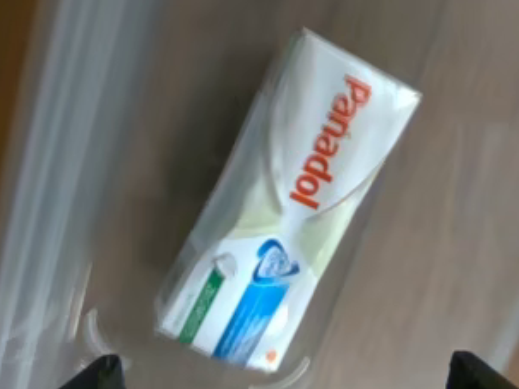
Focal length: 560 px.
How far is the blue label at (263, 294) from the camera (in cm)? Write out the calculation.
Actual span ≈ 4.8 cm
Edges: (234, 362), (283, 248)
Span in pixels = √((283 - 234)² + (362 - 248)²) = 124 px
Depth = focal length · actual span / span in pixels = 560 · 4.8 / 124 = 21.7 cm
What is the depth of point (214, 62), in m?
0.221
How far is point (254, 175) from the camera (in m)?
0.196
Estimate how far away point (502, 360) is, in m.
0.277
